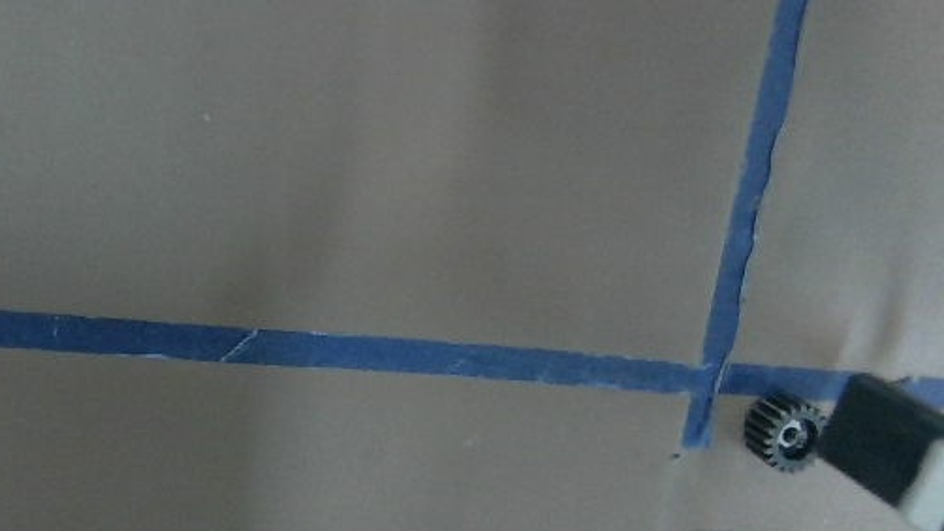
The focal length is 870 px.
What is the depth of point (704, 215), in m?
0.25
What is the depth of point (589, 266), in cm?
24.7
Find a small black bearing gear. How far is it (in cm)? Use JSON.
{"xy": [783, 428], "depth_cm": 25.8}
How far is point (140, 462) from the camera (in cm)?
23.9
